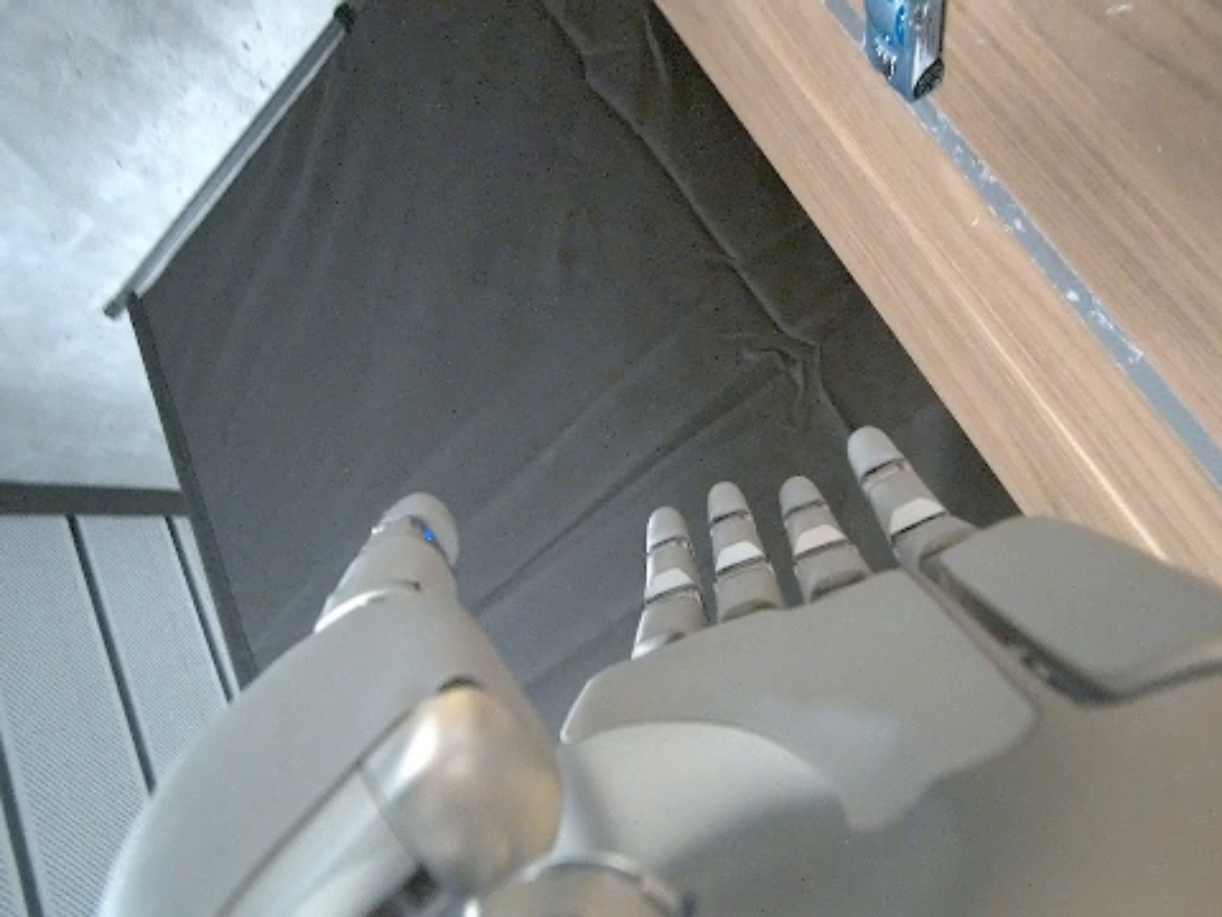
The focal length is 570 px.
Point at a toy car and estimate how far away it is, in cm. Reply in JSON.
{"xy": [910, 44], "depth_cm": 22.2}
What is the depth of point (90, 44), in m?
0.748
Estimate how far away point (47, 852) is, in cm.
98.8
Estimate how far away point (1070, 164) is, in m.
0.205
